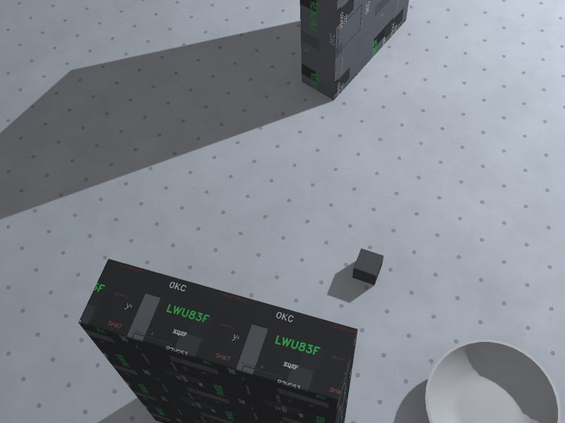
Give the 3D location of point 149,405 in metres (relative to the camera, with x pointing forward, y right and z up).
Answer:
(0.760, -0.136, -0.199)

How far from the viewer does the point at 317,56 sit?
97.7cm

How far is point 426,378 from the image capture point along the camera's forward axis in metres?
0.84

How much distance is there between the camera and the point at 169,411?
2.470ft

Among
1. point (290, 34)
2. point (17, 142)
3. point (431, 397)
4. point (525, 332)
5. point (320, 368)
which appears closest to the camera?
point (320, 368)

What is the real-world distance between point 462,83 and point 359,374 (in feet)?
1.46

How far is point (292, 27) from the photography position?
3.609 feet

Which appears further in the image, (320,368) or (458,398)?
(458,398)

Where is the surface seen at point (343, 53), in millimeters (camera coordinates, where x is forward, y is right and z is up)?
(967, 79, 206)

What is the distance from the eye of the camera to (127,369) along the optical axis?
25.28 inches

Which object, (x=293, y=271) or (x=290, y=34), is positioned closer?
(x=293, y=271)

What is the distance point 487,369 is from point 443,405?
6.8 cm

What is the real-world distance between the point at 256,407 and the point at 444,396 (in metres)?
0.28

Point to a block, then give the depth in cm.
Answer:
(367, 266), 87.6 cm

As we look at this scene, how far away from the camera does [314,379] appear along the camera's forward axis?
527 mm

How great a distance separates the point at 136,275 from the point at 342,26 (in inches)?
18.89

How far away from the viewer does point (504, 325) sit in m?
0.86

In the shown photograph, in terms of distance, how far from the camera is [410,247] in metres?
0.92
